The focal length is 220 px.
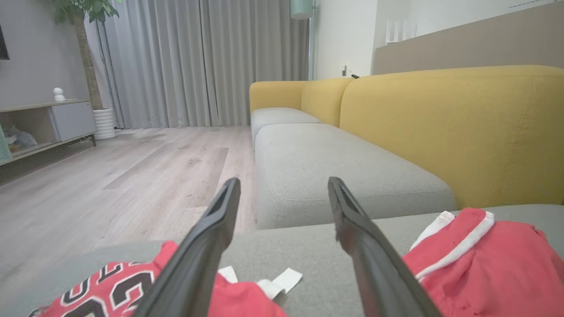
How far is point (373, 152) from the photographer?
86.9 cm

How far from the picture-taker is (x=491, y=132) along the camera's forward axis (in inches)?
22.96

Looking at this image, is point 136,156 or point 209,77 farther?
point 209,77

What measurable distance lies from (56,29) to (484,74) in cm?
360.0

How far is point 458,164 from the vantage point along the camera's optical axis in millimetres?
676

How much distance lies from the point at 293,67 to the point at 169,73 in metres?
1.85

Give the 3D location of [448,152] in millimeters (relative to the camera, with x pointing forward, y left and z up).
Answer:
(711, -548, 20)

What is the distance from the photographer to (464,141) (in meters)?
0.66

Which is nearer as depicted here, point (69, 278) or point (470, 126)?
point (69, 278)

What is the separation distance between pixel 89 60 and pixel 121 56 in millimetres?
672

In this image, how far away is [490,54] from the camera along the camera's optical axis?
0.86 meters

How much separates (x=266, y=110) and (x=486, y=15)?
1.77m

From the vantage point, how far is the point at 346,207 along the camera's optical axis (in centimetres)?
8.6

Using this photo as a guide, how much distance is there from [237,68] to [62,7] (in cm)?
199.0

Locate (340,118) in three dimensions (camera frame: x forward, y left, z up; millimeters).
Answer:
(1587, -421, 284)

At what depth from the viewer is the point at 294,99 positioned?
2737 mm

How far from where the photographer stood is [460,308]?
167mm

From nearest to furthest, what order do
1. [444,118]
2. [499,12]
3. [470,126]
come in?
1. [470,126]
2. [444,118]
3. [499,12]

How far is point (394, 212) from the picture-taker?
588 millimetres

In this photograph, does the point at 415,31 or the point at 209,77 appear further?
the point at 209,77

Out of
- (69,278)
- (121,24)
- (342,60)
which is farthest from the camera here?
(121,24)

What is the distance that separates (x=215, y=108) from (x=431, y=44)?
294.1 centimetres

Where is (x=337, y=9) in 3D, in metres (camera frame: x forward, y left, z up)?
(2.298, -0.579, 1.540)
